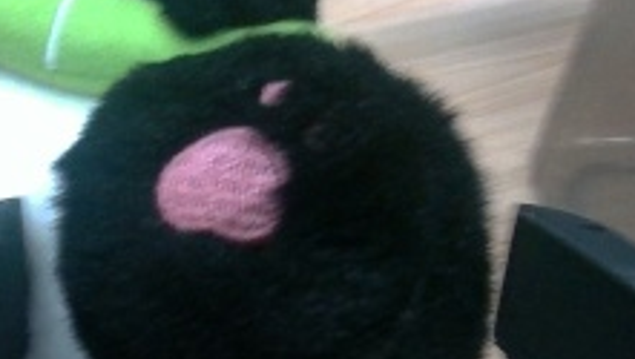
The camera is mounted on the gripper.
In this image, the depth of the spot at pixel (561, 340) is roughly 0.088 m.
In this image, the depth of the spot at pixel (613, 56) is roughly 0.280 m.
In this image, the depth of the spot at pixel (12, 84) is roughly 0.112 m.
